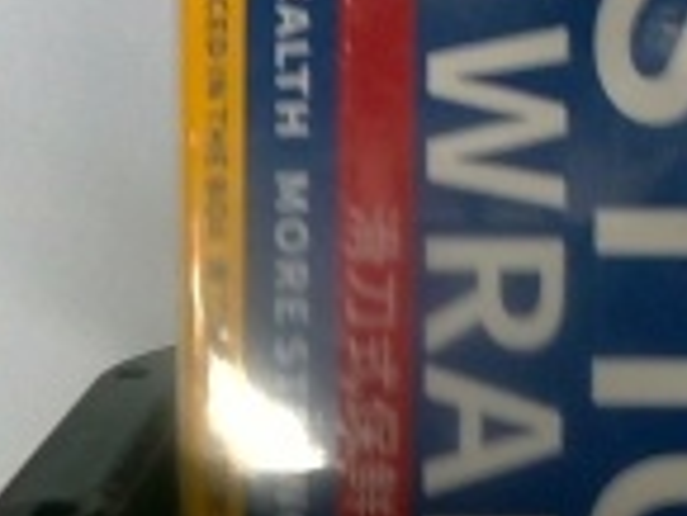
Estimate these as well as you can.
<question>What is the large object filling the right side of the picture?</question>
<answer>A box of wrap</answer>
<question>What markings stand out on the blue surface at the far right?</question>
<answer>Large whitish capital letters</answer>
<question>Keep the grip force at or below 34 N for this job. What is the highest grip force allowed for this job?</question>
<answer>The highest grip force allowed is 34 N.</answer>
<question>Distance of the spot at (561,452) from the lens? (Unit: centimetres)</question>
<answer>About 6.2 cm</answer>
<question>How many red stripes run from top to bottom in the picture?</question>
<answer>One</answer>
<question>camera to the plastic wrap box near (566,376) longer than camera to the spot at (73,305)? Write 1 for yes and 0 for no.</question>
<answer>0</answer>
